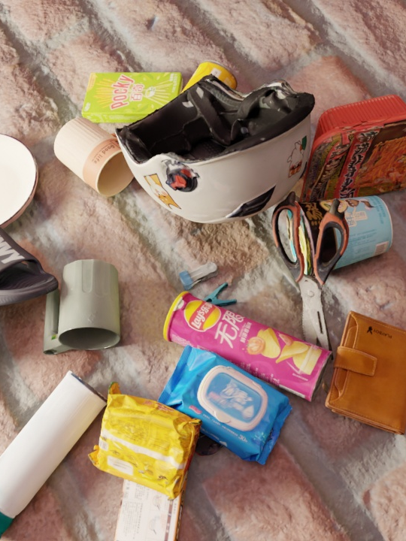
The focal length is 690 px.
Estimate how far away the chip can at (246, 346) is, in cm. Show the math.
Opposite edges: (168, 310), (320, 375)
Real size parallel to the image plane: about 21.5 cm
Size in the image = sqrt((320 - 168)^2 + (375 - 310)^2) = 165 px
Depth = focal length * real size / size in the image = 690 * 21.5 / 165 = 89.9 cm
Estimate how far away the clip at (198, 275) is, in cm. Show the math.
Opposite edges: (180, 280), (217, 267)
Real size parallel to the image plane: about 5.6 cm
Size in the image = sqrt((217 - 180)^2 + (280 - 267)^2) = 39 px
Depth = focal length * real size / size in the image = 690 * 5.6 / 39 = 99.1 cm
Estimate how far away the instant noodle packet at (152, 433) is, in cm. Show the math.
Opposite edges: (101, 424), (190, 460)
Real size parallel to the image plane: about 11.7 cm
Size in the image = sqrt((190 - 101)^2 + (460 - 424)^2) = 96 px
Depth = focal length * real size / size in the image = 690 * 11.7 / 96 = 84.1 cm
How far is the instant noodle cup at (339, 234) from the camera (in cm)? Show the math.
Opposite edges: (276, 238), (392, 238)
Real size parallel to the image plane: about 15.6 cm
Size in the image = 392 - 276 = 116 px
Depth = focal length * real size / size in the image = 690 * 15.6 / 116 = 92.8 cm
